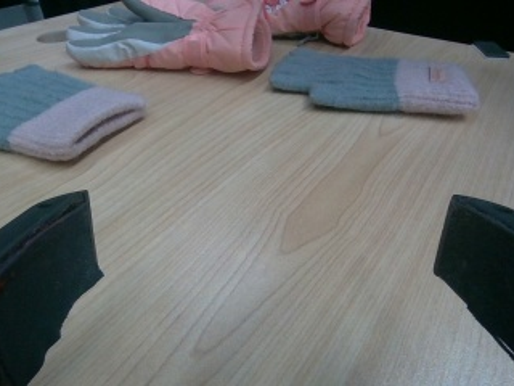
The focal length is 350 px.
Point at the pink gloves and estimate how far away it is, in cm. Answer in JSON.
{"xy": [214, 31], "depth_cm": 29.7}
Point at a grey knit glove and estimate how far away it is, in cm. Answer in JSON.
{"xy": [37, 116], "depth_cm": 23.7}
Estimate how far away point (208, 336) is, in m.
0.131
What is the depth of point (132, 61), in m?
0.322
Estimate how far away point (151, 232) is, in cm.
17.3
